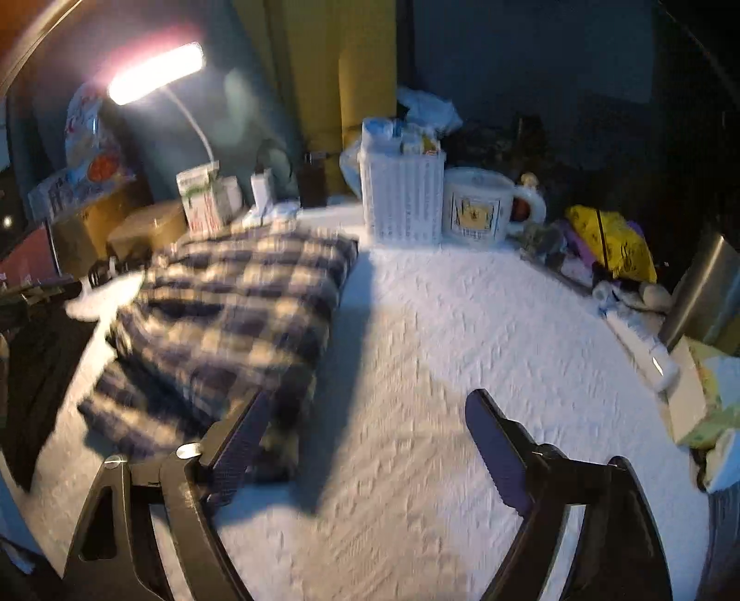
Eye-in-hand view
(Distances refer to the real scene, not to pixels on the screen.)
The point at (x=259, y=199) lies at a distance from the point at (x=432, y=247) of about 11 inches.
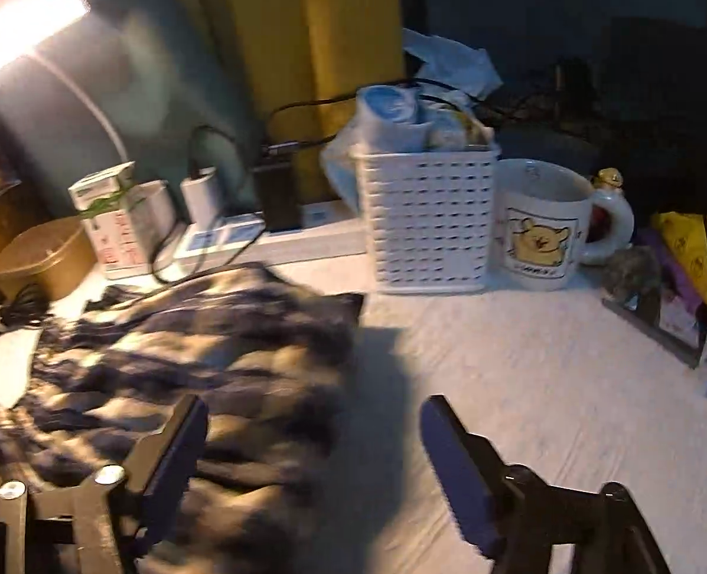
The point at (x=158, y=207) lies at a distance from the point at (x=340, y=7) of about 11 inches.
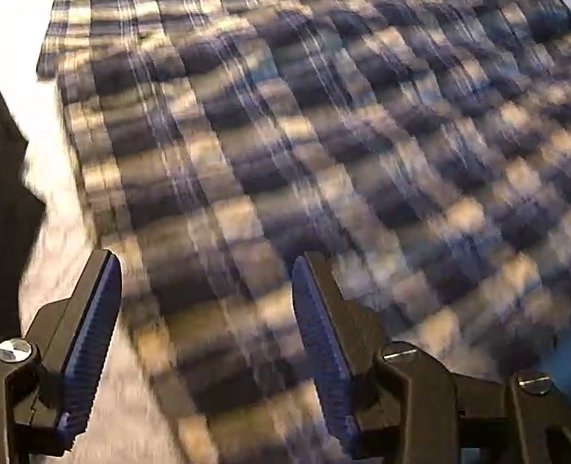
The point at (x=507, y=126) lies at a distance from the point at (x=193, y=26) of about 8 inches.
